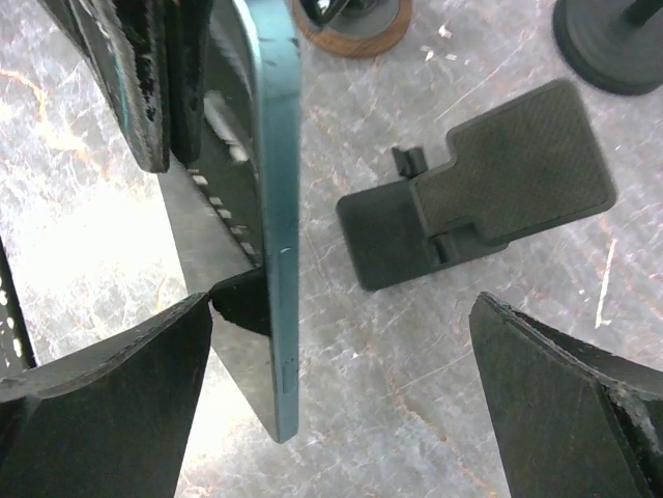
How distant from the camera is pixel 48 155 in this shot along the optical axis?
0.312 meters

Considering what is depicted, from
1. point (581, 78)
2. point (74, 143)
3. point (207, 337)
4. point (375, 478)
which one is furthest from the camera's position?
point (581, 78)

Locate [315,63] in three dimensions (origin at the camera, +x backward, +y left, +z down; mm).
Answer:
(-339, 12, -140)

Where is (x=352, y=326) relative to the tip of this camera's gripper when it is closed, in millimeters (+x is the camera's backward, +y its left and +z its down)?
(-159, -12, 36)

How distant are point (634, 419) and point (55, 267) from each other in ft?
1.076

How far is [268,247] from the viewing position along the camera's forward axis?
8.6cm

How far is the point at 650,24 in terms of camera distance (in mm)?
349

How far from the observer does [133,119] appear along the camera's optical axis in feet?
0.331

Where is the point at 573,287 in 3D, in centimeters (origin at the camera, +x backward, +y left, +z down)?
(-32.5, -18.0, 2.9)

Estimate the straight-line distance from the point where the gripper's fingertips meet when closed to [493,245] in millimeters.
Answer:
118

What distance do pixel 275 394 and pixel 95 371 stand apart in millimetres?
55

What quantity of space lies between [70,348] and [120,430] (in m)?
0.242

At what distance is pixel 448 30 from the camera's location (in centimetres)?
35.3

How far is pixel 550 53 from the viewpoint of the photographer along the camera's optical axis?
35.7cm

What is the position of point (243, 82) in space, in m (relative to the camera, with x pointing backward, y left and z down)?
(-0.072, 0.014, -0.027)

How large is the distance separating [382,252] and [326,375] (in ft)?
0.300

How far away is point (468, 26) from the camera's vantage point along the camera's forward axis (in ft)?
1.165

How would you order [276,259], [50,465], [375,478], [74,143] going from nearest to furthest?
[50,465], [276,259], [375,478], [74,143]

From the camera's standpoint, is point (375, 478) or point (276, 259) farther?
point (375, 478)

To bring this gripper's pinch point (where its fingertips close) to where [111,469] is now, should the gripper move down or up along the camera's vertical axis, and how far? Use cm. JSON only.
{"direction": "down", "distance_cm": 2.4}

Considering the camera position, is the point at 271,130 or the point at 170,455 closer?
the point at 271,130

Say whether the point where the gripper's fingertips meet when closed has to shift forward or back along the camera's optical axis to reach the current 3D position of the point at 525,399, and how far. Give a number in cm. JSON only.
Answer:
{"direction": "back", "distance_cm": 4.7}

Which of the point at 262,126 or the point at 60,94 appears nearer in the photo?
the point at 262,126

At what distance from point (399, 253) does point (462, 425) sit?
0.411 feet

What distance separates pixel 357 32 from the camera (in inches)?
13.23

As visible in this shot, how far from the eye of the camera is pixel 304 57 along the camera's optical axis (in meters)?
0.339

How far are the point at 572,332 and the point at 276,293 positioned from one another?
0.295 metres
